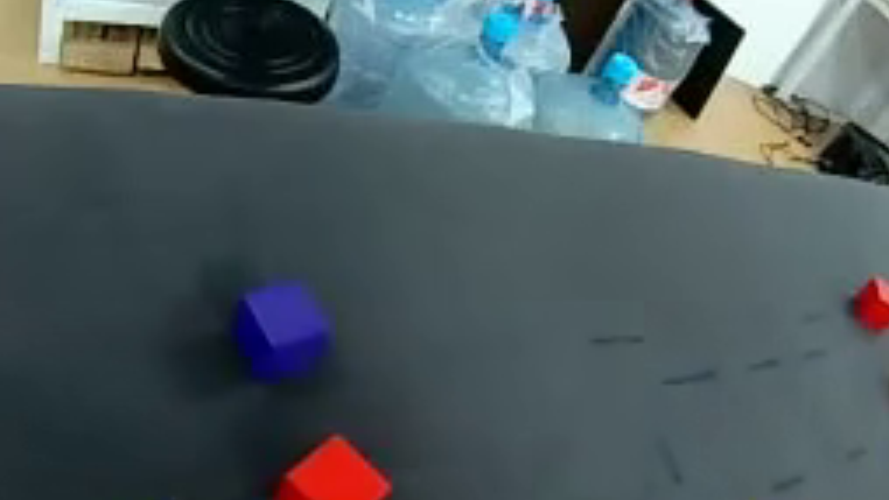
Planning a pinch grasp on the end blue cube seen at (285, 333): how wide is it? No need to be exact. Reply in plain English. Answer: I'd put it at 4 cm.
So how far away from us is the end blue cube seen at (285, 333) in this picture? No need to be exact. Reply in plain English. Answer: Depth: 30 cm.
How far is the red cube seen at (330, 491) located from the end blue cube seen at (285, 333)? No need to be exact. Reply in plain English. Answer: It's about 7 cm.
